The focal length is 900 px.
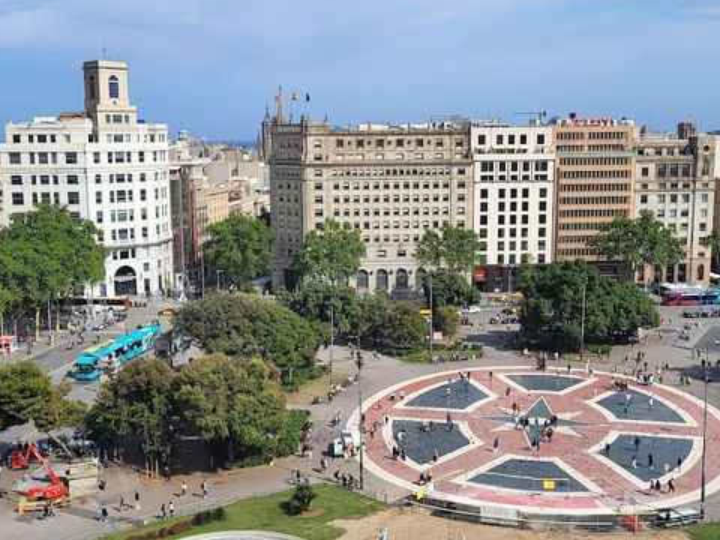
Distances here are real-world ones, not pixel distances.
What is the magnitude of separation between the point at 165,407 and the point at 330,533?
15.2 metres

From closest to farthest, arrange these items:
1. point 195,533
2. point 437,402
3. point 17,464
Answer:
point 195,533, point 17,464, point 437,402

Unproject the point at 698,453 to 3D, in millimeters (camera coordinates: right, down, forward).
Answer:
(24978, 13618, 66773)

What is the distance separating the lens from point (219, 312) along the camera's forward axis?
78651 millimetres

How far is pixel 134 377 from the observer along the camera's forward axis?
197 ft

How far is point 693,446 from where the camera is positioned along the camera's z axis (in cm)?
6853

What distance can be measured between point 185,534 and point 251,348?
2784 cm

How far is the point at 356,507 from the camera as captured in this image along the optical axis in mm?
56149

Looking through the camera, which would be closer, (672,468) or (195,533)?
(195,533)

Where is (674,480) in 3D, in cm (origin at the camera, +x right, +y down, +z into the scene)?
(2122, 1428, 6103)

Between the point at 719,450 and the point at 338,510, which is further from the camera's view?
the point at 719,450

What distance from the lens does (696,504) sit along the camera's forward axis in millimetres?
57002

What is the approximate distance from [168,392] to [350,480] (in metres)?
13.6

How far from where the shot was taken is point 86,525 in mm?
53431

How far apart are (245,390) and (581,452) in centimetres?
2553

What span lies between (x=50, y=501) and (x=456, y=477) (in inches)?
1050

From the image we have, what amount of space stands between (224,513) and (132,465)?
1211cm

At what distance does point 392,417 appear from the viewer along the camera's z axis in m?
75.5

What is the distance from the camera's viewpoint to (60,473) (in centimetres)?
5942

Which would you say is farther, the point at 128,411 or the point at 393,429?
the point at 393,429

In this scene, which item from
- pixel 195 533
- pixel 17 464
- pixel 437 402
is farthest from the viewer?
pixel 437 402

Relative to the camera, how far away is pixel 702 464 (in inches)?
2315

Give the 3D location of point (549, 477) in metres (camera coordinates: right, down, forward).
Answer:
(12.97, 14.25, 61.70)
